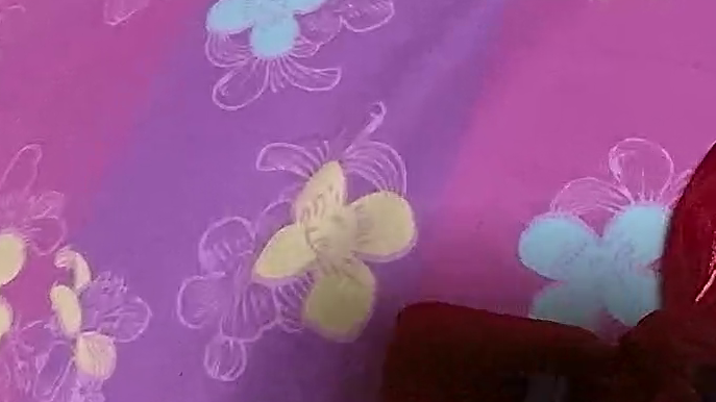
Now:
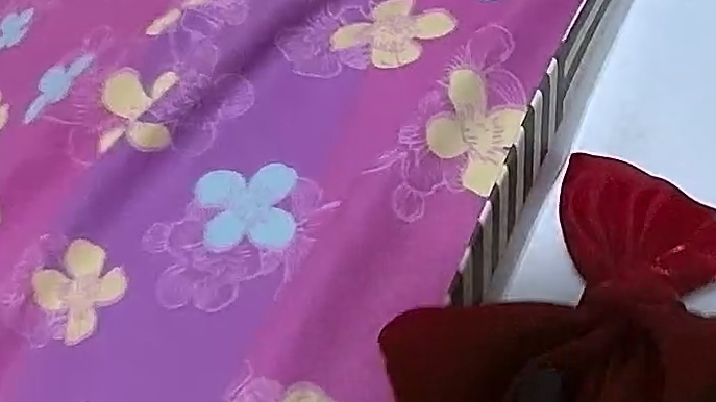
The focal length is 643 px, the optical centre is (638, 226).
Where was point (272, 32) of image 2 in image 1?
out of view
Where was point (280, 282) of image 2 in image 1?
out of view
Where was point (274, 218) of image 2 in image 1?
out of view
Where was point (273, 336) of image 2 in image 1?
out of view
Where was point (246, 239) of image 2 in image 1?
out of view
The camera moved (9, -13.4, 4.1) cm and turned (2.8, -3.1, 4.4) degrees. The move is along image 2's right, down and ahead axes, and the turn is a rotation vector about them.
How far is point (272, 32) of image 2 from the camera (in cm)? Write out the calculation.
In image 1: out of view, so can't triangulate
Estimated depth ~ 20.4 cm
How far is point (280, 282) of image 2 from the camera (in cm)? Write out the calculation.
In image 1: out of view, so can't triangulate
Estimated depth ~ 17.1 cm
